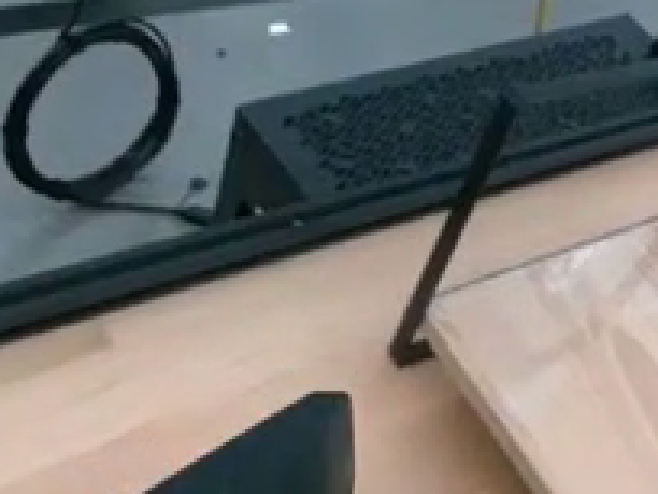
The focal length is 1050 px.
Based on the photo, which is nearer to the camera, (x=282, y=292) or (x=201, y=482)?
(x=201, y=482)

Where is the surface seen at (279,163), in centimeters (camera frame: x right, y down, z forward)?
(-4.3, -8.1, 104.2)

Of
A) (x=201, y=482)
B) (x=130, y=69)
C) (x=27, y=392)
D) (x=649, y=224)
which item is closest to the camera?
(x=201, y=482)

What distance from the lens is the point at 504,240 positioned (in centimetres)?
63.1

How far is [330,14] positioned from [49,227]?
83.7 centimetres

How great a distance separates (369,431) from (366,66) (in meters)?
1.746

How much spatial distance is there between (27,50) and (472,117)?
3.590 ft

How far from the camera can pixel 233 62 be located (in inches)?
82.89

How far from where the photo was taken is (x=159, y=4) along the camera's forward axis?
7.082ft

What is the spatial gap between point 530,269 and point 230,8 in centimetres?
175.5

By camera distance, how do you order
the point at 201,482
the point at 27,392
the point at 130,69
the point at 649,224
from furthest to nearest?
the point at 130,69
the point at 649,224
the point at 27,392
the point at 201,482

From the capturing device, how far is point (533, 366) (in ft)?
1.666

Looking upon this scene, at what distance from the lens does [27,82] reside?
153.0 centimetres

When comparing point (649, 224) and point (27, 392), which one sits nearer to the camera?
point (27, 392)

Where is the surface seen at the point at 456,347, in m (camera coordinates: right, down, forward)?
(0.063, 0.048, 0.502)

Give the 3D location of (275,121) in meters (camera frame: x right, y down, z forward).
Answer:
(-0.047, -0.125, 1.074)

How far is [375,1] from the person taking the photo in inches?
92.73

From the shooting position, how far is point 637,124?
0.725 metres

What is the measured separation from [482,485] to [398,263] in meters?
0.141

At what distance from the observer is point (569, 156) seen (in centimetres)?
68.1

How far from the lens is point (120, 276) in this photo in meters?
0.531

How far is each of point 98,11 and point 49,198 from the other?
1.651 ft

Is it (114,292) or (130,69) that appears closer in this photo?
(114,292)
